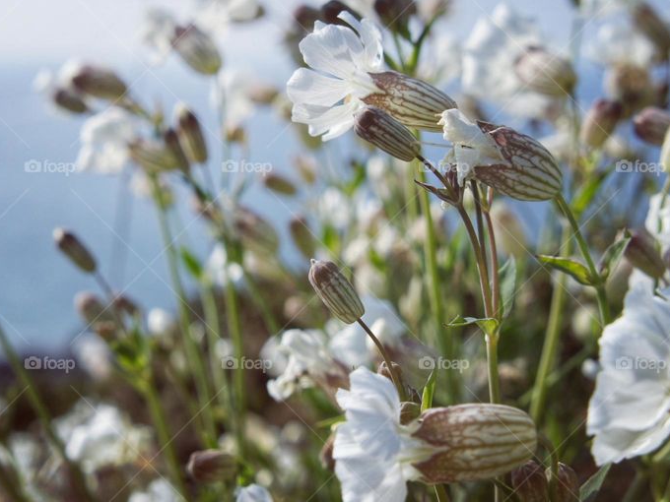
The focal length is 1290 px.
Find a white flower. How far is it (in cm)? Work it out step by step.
Pixel: (335, 75)
Edge pixels: (310, 134), (363, 20)
Size in the image = sqrt((363 - 310)**2 + (134 - 20)**2) = 126 px
Actual size ~ 2.0 cm
Distance = focal length * actual size / size in the image = 1290 * 2.0 / 126 = 20.5 cm
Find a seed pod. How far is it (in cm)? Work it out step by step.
Pixel: (475, 442)
Edge pixels: (414, 465), (535, 433)
Size in the image = sqrt((535 - 414)**2 + (465 - 433)**2) = 125 px
Actual size ~ 1.7 cm
Distance = focal length * actual size / size in the image = 1290 * 1.7 / 125 = 17.5 cm
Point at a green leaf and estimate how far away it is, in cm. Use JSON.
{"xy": [507, 285], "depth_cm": 19.6}
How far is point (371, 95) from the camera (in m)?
0.203
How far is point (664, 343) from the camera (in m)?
0.170
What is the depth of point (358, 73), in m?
0.203
